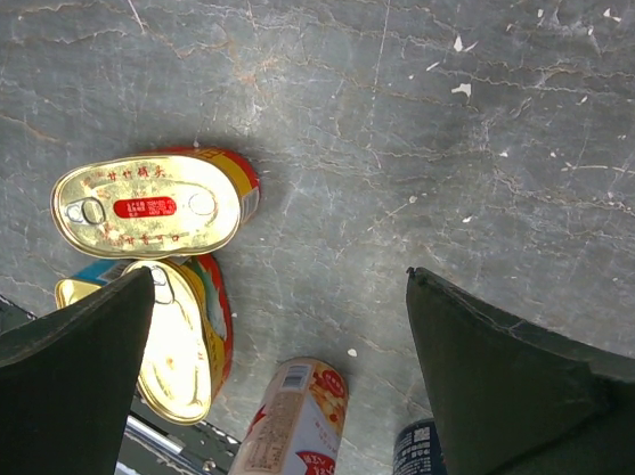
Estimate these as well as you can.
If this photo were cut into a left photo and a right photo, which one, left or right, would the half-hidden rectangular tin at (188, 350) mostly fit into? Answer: left
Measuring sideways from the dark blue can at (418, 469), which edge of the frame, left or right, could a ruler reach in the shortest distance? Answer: right
